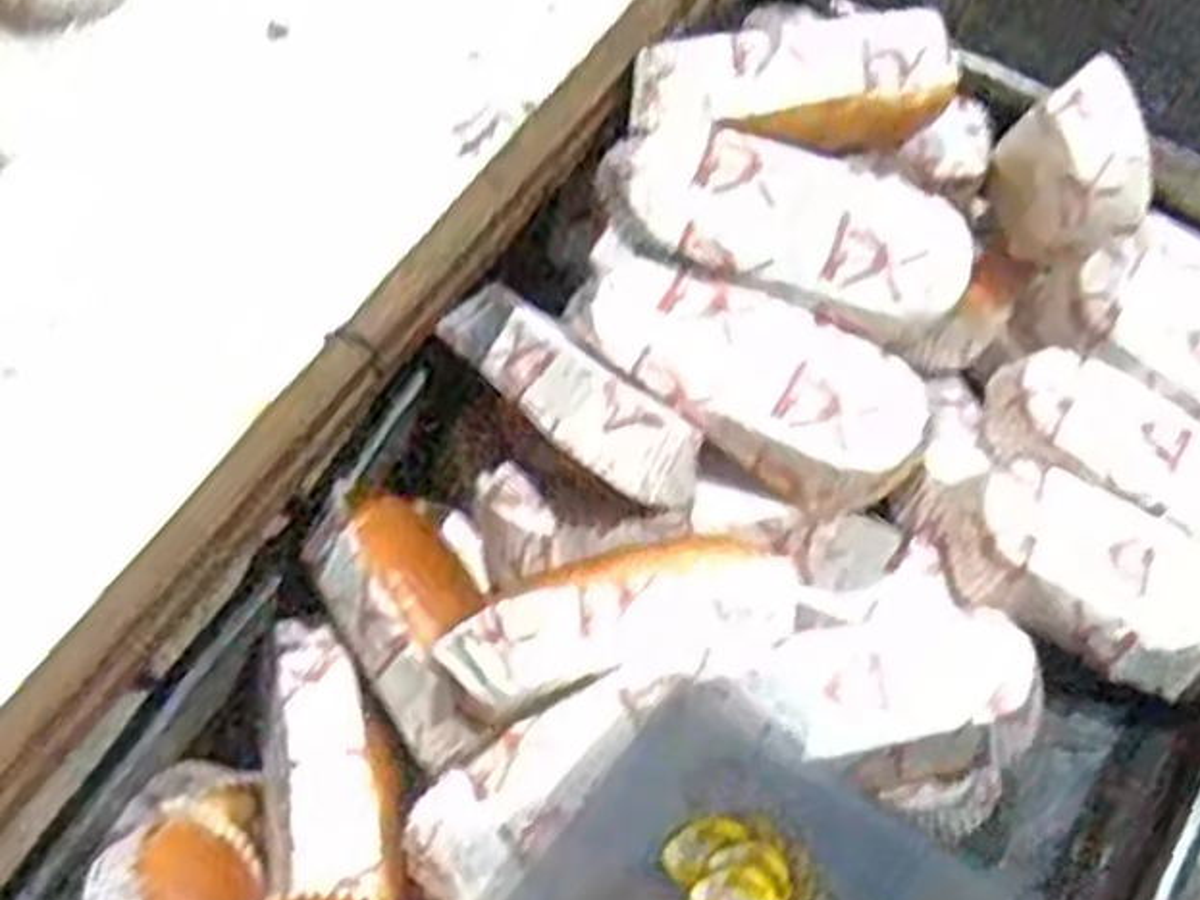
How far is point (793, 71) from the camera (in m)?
0.55
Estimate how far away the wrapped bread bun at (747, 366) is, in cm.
56.3
